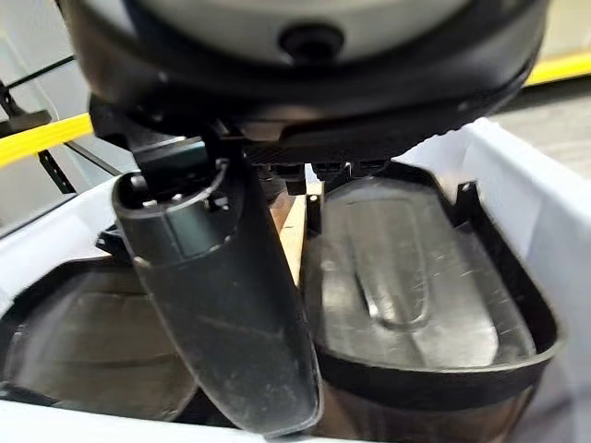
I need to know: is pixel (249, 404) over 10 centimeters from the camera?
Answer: No.
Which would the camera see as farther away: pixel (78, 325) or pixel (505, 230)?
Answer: Pixel (78, 325).
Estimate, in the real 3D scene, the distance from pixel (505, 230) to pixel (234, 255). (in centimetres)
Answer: About 18.6 centimeters.
